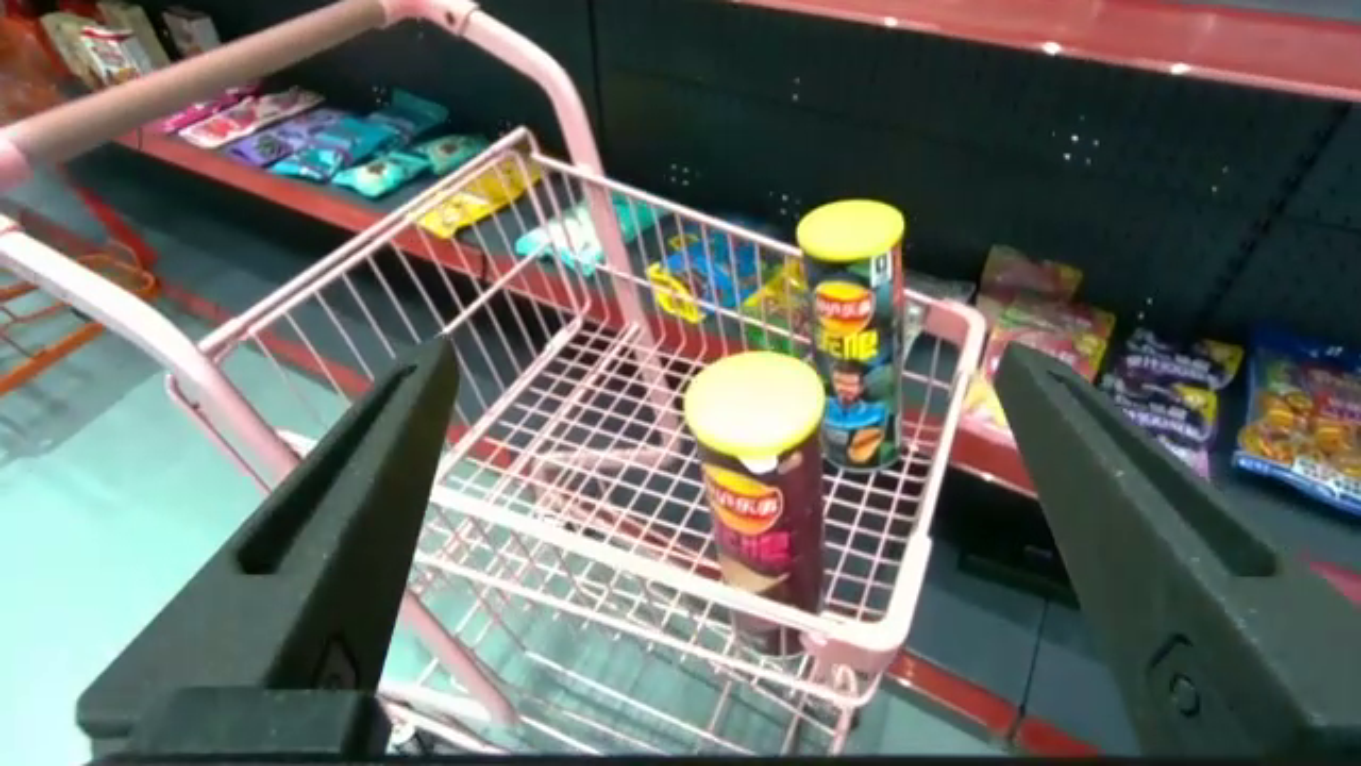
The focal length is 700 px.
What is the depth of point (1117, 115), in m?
0.750
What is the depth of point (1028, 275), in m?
0.893
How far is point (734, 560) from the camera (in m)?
0.384
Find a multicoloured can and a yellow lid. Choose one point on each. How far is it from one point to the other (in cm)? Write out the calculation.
Multicoloured can: at (853, 230), depth ~ 45.6 cm
Yellow lid: at (753, 394), depth ~ 33.7 cm
Gap in the image plane ~ 13.2 cm
Depth gap = 45.6 - 33.7 = 11.9 cm
Total distance = sqrt(gap in the image plane**2 + depth gap**2) = sqrt(13.2**2 + 11.9**2) = 17.8 cm
